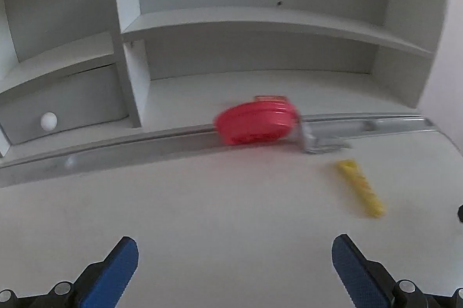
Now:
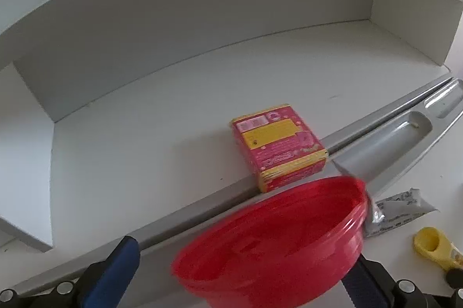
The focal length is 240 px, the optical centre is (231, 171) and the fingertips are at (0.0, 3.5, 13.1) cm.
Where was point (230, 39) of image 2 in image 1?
[270, 66]
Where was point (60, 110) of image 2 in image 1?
[157, 74]
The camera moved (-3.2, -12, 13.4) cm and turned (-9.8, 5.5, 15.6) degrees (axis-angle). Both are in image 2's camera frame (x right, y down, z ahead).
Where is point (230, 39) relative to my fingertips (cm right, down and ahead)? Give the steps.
Match in image 1: (270, 66)
Lens distortion: significant, but it mostly cancels in the depth
Without the rotation = (270, 66) rotated by (9.8, -5.5, -15.6) degrees = (211, 9)
Parallax in y = 9 − 39 = -30 px
Pixels from centre = 9 − 171 = -162 px
Depth = (focal length × move down − pixels from centre × move ahead) ÷ parallax = (240 × (-12) − (-162) × 13.4) ÷ (-30) = (-2880 − (-2170.8)) ÷ (-30) = -709.2 ÷ (-30) = 23.6 cm
Right of the camera ≈ -0.1 cm
Down from the camera ≈ -14.6 cm
From the fingertips = (right, down, depth) − fingertips = (-0.1, -14.6, 23.6) − (0.0, 3.5, 13.1) = (-0.1, -18.1, 10.5) cm
Between the fingers? no
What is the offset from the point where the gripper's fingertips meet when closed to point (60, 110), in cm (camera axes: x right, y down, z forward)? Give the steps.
Match in image 1: (157, 74)
Lens distortion: significant, but it mostly cancels in the depth
Without the rotation = (157, 74) rotated by (9.8, -5.5, -15.6) degrees = (91, 48)
Parallax in y = 48 − 110 = -62 px
Pixels from centre = 48 − 171 = -123 px
Depth = (focal length × move down − pixels from centre × move ahead) ÷ parallax = (240 × (-12) − (-123) × 13.4) ÷ (-62) = (-2880 − (-1648.2)) ÷ (-62) = -1231.8 ÷ (-62) = 19.9 cm
Right of the camera ≈ -17.9 cm
Down from the camera ≈ -6.4 cm
From the fingertips = (right, down, depth) − fingertips = (-17.9, -6.4, 19.9) − (0.0, 3.5, 13.1) = (-17.9, -9.9, 6.8) cm
Between the fingers? no
